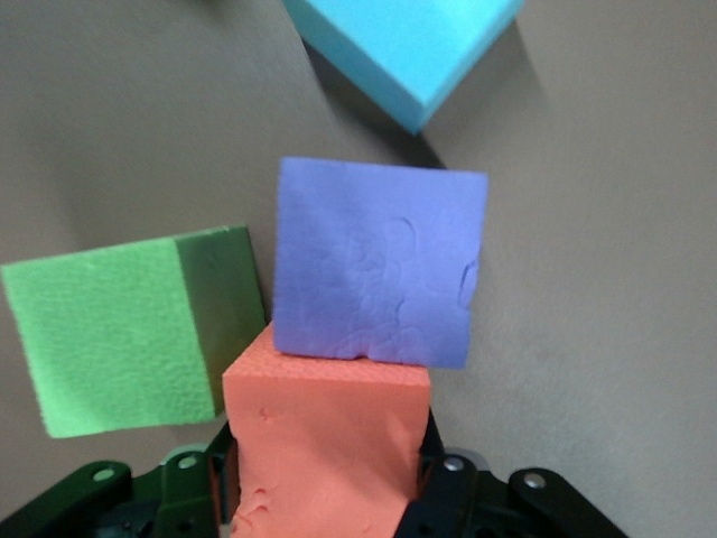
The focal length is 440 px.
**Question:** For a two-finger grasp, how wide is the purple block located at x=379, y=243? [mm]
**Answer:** Approximately 55 millimeters

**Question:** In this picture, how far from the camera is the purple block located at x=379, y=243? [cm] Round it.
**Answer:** Approximately 12 centimeters

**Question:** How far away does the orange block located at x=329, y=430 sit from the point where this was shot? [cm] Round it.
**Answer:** Approximately 12 centimeters

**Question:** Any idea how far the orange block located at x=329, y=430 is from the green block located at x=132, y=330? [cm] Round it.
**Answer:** Approximately 7 centimeters

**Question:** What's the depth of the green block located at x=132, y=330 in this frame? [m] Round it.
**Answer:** Approximately 0.13 meters

